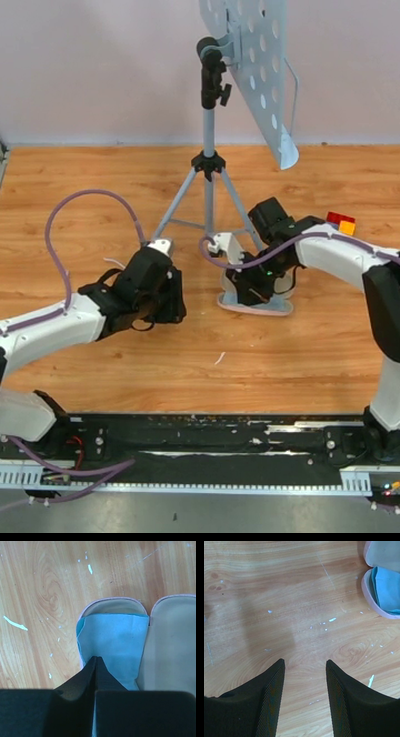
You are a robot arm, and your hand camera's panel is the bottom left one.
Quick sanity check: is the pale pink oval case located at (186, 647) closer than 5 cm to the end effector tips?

no

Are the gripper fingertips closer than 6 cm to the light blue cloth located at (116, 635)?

yes

